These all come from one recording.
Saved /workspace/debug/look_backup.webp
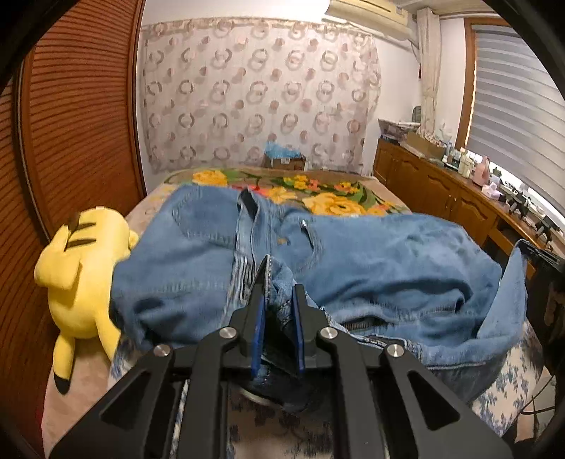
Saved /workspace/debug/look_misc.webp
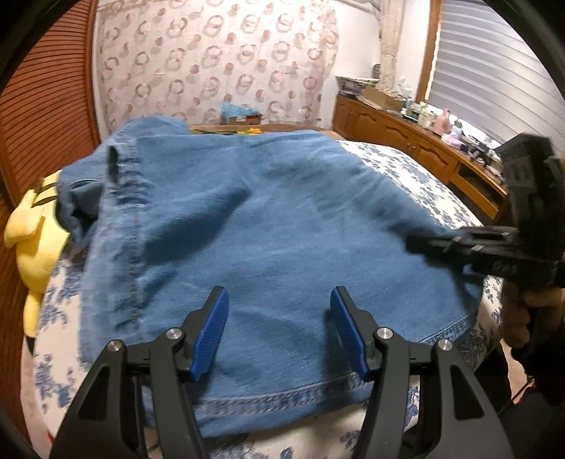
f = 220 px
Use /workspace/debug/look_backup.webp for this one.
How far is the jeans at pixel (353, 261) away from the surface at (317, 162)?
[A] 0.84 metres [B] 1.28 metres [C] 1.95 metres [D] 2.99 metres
[C]
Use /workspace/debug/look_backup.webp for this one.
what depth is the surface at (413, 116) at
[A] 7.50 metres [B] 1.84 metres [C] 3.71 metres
[B]
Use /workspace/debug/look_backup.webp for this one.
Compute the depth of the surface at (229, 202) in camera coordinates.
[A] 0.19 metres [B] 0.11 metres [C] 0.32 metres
[C]
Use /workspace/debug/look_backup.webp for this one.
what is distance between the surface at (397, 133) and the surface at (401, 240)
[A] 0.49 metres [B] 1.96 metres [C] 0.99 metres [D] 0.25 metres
[B]
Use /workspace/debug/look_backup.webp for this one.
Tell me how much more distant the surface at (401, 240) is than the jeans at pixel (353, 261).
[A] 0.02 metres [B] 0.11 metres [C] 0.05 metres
[C]
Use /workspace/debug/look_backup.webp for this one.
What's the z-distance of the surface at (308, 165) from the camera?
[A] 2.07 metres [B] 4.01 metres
[A]
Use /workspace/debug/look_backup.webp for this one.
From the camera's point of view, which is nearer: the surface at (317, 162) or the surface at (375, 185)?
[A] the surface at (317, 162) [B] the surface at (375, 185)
[B]
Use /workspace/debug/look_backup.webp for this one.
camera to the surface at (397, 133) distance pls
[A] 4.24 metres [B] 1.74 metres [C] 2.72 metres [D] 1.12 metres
[B]
